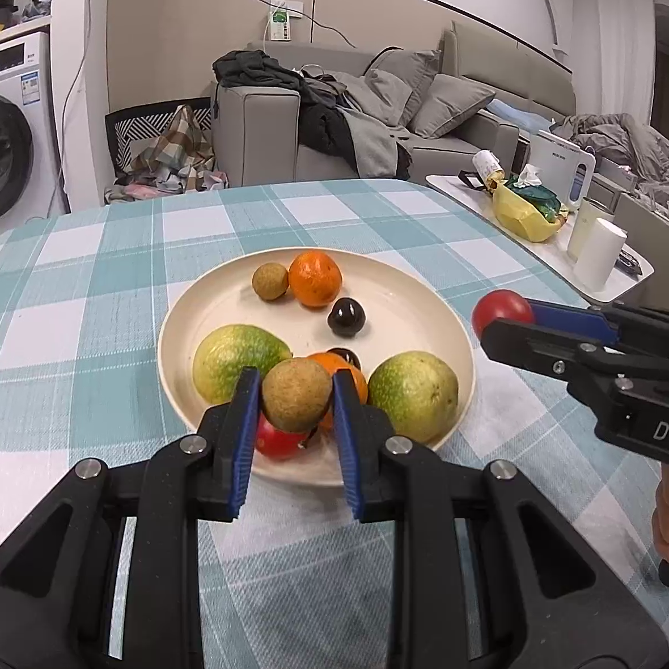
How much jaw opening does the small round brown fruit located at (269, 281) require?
approximately 2.7 centimetres
